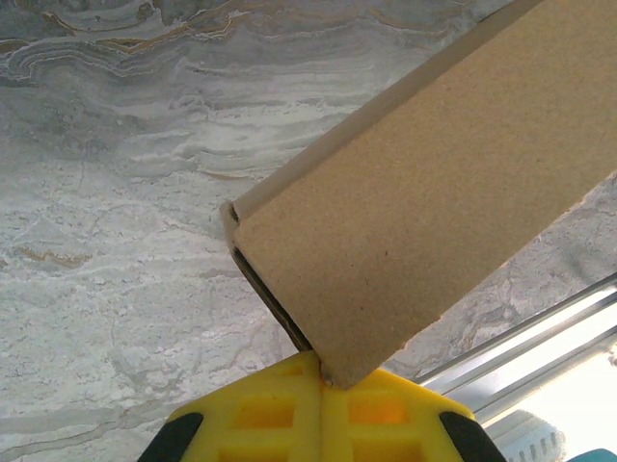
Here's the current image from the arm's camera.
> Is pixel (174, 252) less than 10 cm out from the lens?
no
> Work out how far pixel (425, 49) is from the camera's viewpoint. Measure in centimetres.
around 23.1 cm
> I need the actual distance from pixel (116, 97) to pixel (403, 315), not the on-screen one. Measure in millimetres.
around 188 mm
